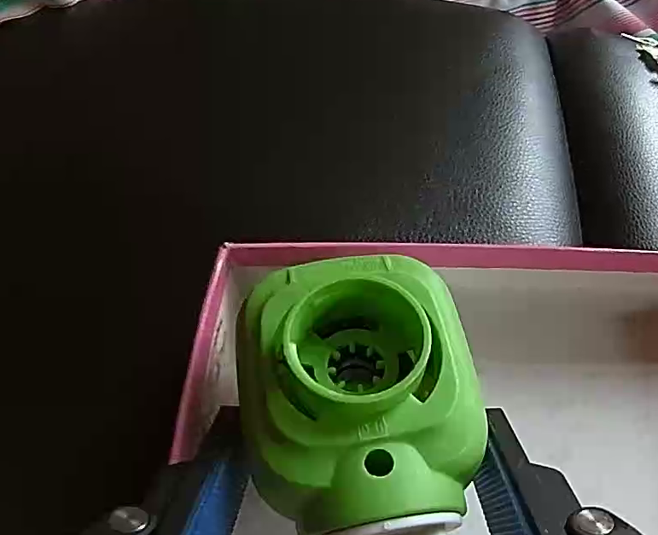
Find the depth of the point at <467, 392>.
0.098 m
Please compute the straight-line distance between the point at <58, 213> and the open pink box seen at <535, 259>.
0.188 m
The black cushion seen at <108, 161> vs the point at <68, 22>: is the first one nearer the camera? True or false?
true
is the open pink box seen at <535, 259> behind the point at <329, 160> depth-wise
True or false?
false
Distance of the point at <50, 126> from the lens?
0.241 m
